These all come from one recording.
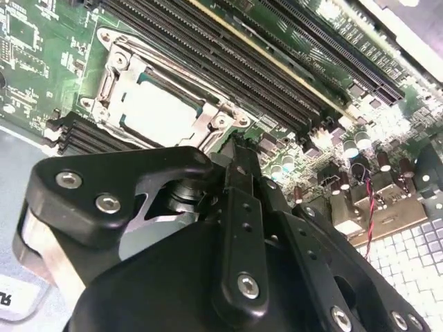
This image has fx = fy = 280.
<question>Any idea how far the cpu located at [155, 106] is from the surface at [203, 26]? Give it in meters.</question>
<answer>0.058 m</answer>
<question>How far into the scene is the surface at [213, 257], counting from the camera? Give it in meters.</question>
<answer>0.074 m</answer>
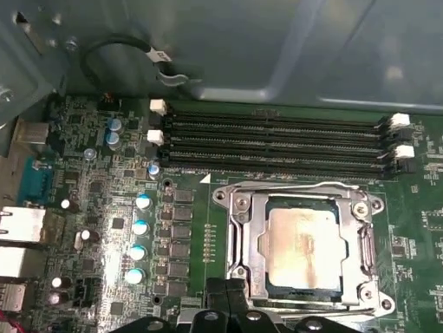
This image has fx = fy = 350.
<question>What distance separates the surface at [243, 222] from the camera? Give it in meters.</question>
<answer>0.199 m</answer>
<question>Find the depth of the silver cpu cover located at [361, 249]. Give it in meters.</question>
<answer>0.198 m</answer>
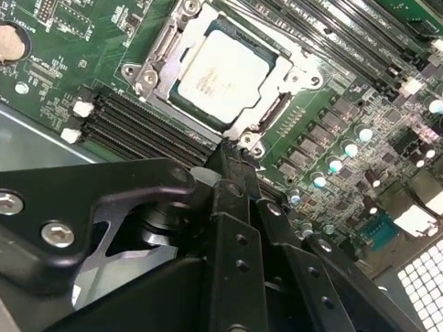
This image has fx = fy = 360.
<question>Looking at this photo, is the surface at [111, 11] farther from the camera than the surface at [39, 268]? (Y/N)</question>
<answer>Y</answer>
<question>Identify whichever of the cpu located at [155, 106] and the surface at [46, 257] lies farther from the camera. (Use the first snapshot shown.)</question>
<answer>the cpu located at [155, 106]</answer>
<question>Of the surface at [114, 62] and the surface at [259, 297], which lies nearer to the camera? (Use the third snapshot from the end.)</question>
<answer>the surface at [259, 297]</answer>
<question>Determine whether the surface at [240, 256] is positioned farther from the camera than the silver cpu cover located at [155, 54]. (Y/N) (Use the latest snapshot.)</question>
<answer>N</answer>
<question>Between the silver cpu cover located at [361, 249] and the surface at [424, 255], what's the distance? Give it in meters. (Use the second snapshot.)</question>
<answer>0.041 m</answer>
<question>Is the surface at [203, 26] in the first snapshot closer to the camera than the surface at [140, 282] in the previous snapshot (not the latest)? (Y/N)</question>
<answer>Y</answer>
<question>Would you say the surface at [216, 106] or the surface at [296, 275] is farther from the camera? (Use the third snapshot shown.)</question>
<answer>the surface at [216, 106]</answer>
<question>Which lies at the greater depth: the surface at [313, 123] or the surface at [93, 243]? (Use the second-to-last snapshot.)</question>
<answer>the surface at [313, 123]</answer>
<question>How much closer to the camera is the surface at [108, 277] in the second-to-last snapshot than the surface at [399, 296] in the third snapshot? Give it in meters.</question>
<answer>0.040 m</answer>
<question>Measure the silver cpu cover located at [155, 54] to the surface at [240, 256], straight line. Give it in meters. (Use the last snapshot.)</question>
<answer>0.152 m</answer>
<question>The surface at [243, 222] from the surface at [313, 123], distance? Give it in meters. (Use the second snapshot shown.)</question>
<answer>0.079 m</answer>
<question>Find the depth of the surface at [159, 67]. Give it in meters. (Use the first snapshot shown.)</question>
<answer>0.158 m</answer>
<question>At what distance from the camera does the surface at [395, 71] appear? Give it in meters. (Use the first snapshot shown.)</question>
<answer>0.138 m</answer>
